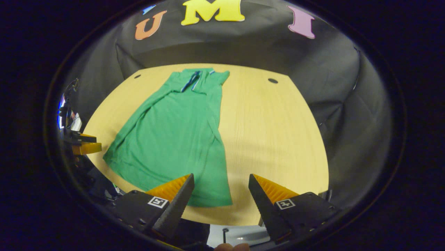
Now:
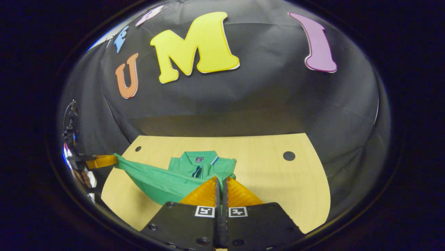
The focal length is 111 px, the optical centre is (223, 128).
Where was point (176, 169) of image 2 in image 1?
[176, 78]
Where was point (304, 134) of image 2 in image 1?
[287, 76]
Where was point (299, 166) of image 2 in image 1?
[281, 90]
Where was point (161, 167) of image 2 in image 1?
[162, 81]
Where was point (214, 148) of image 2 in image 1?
[211, 70]
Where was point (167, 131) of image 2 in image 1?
[170, 61]
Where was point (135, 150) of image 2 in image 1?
[134, 78]
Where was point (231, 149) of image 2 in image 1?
[225, 72]
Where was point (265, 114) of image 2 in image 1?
[256, 50]
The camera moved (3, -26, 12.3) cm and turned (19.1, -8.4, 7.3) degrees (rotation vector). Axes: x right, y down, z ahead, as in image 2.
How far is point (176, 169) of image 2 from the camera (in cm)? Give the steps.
In image 1: (176, 78)
Lens distortion: too large to triangulate
Estimated depth ≈ 40.6 cm
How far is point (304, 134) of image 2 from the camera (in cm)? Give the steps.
In image 1: (287, 76)
Lens distortion: too large to triangulate
Estimated depth ≈ 47.0 cm
